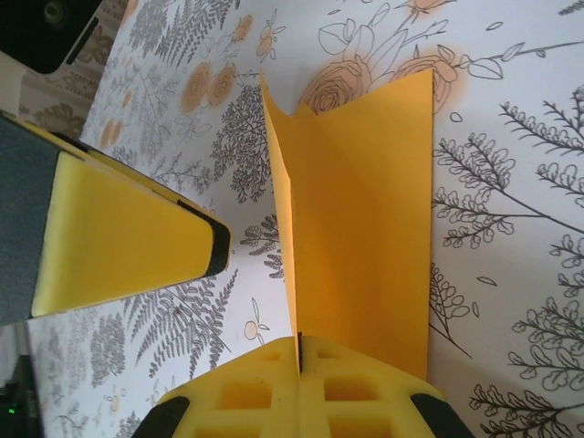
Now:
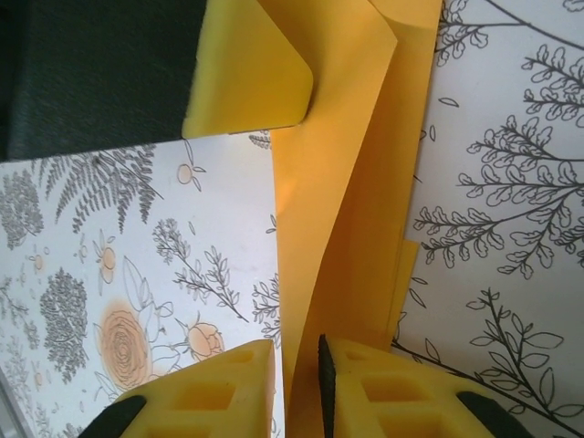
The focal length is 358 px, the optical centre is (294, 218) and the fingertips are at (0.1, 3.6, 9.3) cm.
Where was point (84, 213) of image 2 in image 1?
[161, 358]
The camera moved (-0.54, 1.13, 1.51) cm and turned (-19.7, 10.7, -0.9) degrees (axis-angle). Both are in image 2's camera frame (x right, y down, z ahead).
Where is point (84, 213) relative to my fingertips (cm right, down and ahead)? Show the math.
Same point in image 1: (161, 358)
Lens distortion: small, but the shift is too small to rely on once the turn is undone
Depth by eye ~ 18.4 cm
Right of the camera = (x - centre x) * depth / focal length = (84 - 294) * 18.4 / 358 = -10.8 cm
Down from the camera = (y - centre y) * depth / focal length = (213 - 218) * 18.4 / 358 = -0.3 cm
Offset = (right, down, depth) - fingertips = (-10.8, -0.3, 18.4) - (0.1, 3.6, 9.3) = (-10.9, -3.9, 9.1) cm
Would the fingertips close on that exact spot? no
